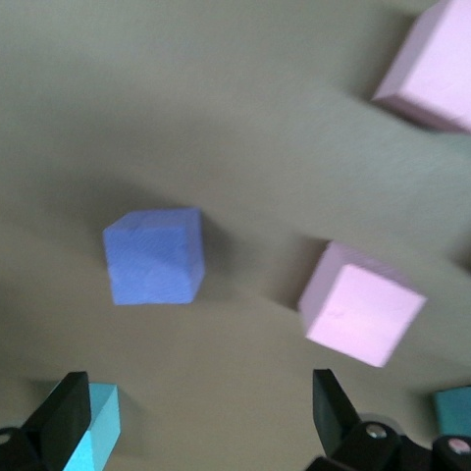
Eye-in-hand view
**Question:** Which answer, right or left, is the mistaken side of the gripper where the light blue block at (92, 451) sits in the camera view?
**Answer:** right

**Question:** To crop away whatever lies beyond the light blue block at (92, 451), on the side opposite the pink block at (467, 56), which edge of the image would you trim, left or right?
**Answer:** left

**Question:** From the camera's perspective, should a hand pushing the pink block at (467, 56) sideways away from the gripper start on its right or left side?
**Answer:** left

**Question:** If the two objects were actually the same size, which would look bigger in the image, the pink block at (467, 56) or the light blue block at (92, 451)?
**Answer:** the pink block

